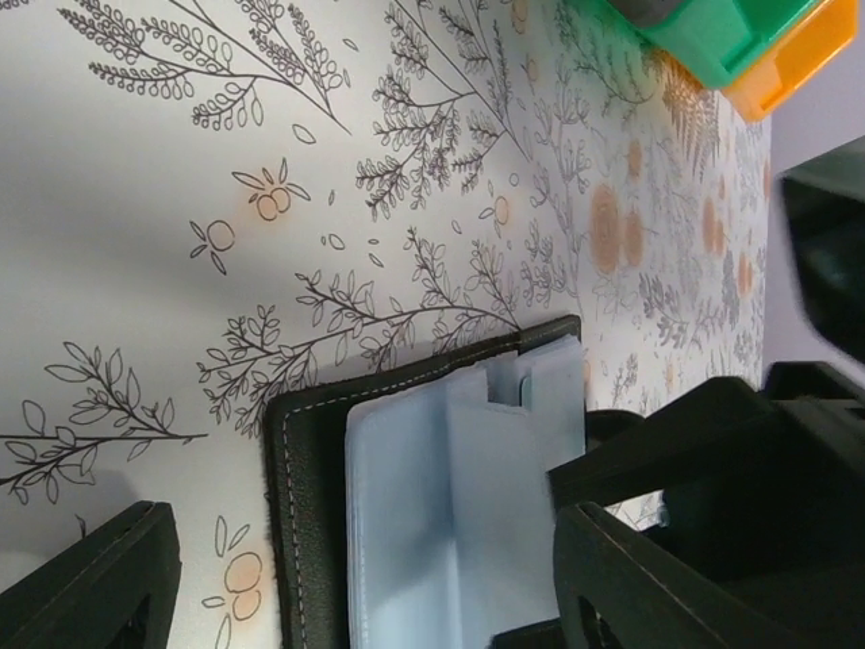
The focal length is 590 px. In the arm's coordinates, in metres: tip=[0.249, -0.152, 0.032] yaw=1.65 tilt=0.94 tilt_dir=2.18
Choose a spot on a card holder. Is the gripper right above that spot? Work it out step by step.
Card holder: pixel (304, 422)
Going straight down, the gripper lands at: (254, 498)
Gap right in the picture ≈ 0.011 m
Gap up in the picture ≈ 0.014 m
Picture right, in the arm's axes = (cos(yaw), sin(yaw)) = (cos(1.65), sin(1.65)) = (-0.079, 0.997)
Picture up, in the arm's axes = (-sin(yaw), cos(yaw)) = (-0.997, -0.079)
Move = gap right × picture right + gap up × picture up = 0.011 × (-0.079, 0.997) + 0.014 × (-0.997, -0.079) = (-0.015, 0.010) m
Goal = tip + move = (0.249, -0.152) + (-0.015, 0.010) = (0.234, -0.142) m
Length of the move = √((-0.015)² + 0.010²) = 0.018 m
Lined up (within 0.02 m)? 0.018 < 0.02, so yes
